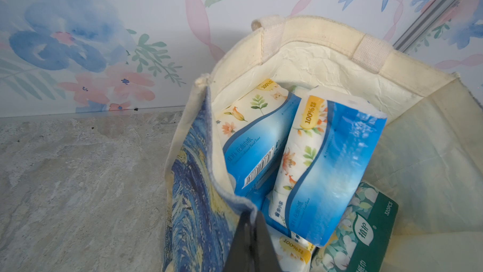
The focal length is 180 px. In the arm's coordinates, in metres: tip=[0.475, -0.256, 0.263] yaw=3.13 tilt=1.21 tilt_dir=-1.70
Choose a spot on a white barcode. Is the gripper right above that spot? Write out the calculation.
White barcode: at (260, 166)
Going straight down, the gripper lands at: (204, 262)
Gap right in the picture ≈ 0.024 m
Gap up in the picture ≈ 0.057 m
Picture right, in the arm's axes = (cos(yaw), sin(yaw)) = (cos(3.13), sin(3.13)) = (-1.000, 0.012)
Picture up, in the arm's axes = (-sin(yaw), cos(yaw)) = (-0.012, -1.000)
Move = gap right · picture right + gap up · picture up = 0.024 · (-1.000, 0.012) + 0.057 · (-0.012, -1.000) = (-0.025, -0.057) m
New position = tip + move = (0.475, -0.256) + (-0.025, -0.057) = (0.450, -0.313) m
Length of the move = √((-0.025)² + (-0.057)²) = 0.062 m
Lined up (within 0.02 m)? 0.062 ≥ 0.02, so no
